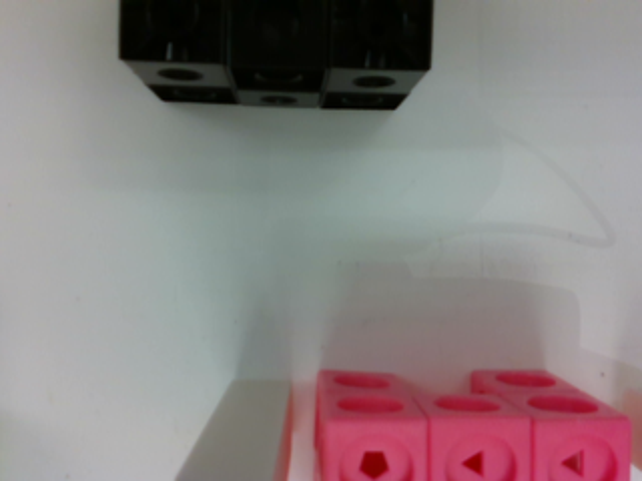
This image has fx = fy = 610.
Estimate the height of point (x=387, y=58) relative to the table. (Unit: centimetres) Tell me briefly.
Measured up from the table, point (x=387, y=58) is at 3.6 centimetres.
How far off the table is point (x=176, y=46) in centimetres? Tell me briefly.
Point (x=176, y=46) is 3.5 centimetres above the table.
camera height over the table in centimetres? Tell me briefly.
The camera is 15.1 centimetres above the table.
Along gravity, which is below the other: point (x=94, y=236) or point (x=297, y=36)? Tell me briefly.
Of point (x=94, y=236) and point (x=297, y=36), point (x=94, y=236) is lower.
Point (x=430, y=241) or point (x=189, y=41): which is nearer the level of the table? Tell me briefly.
The one that's lower is point (x=430, y=241).
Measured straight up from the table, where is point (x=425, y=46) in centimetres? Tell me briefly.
Relative to the table, the height of point (x=425, y=46) is 3.6 centimetres.
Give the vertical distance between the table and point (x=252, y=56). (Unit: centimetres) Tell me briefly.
Relative to the table, the height of point (x=252, y=56) is 3.5 centimetres.
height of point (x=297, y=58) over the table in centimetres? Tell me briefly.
Measured up from the table, point (x=297, y=58) is at 3.5 centimetres.
